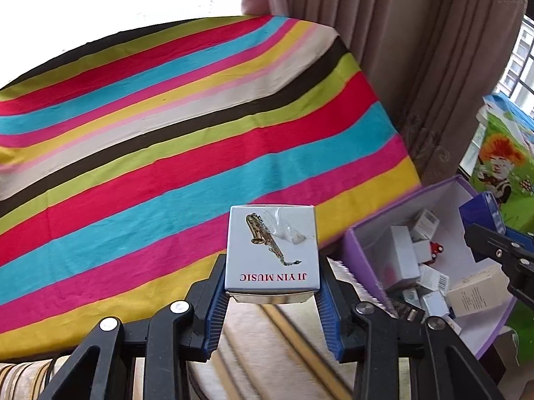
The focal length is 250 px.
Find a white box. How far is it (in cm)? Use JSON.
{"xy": [264, 264], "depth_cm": 9.8}
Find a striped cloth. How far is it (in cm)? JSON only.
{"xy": [99, 176], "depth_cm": 30.8}
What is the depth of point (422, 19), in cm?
59.1
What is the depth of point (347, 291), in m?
0.088
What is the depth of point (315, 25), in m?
0.429
